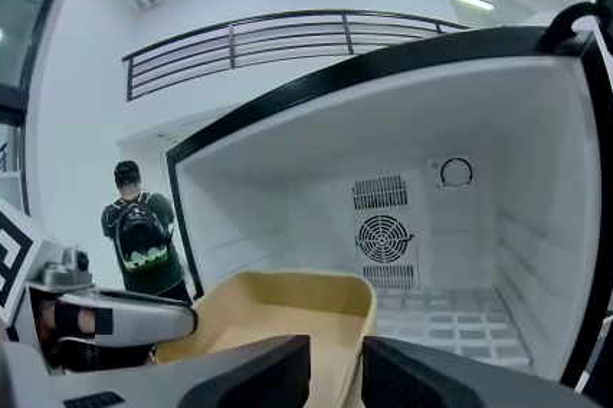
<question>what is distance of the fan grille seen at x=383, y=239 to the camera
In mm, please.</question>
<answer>The distance between the lens and the fan grille seen at x=383, y=239 is 343 millimetres.</answer>
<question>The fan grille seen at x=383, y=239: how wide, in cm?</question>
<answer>The estimated width of the fan grille seen at x=383, y=239 is 8.3 centimetres.</answer>
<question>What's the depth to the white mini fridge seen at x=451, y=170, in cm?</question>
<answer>The white mini fridge seen at x=451, y=170 sits 28.5 centimetres from the camera.</answer>
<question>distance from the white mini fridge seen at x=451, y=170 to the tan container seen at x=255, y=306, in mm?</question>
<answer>The direct distance between the white mini fridge seen at x=451, y=170 and the tan container seen at x=255, y=306 works out to 311 millimetres.</answer>
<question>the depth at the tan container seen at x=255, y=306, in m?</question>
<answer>The range from the camera to the tan container seen at x=255, y=306 is 0.208 metres.</answer>
